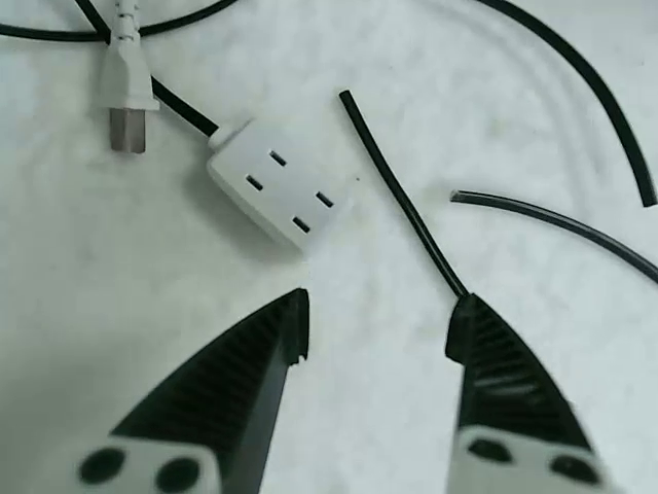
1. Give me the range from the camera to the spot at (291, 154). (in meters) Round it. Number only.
0.17
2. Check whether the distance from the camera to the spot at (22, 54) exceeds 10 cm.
yes
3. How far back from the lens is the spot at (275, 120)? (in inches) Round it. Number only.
7
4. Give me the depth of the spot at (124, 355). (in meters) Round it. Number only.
0.18
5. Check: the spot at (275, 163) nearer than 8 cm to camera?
no
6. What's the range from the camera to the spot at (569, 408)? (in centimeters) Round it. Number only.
9
